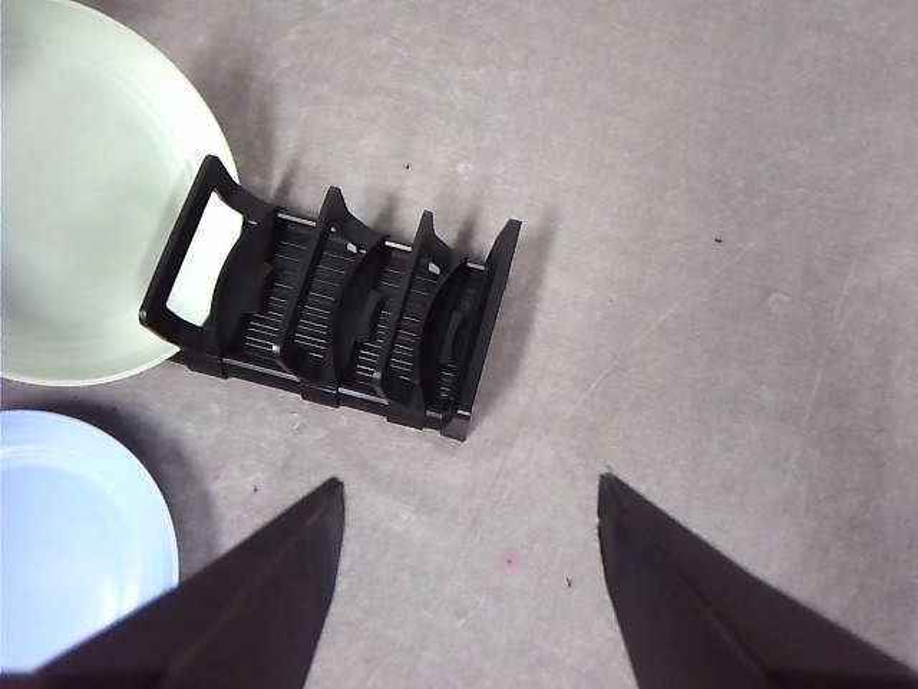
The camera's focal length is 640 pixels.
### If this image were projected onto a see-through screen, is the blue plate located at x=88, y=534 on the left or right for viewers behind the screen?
right

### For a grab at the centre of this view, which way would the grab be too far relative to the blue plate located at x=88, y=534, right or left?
right

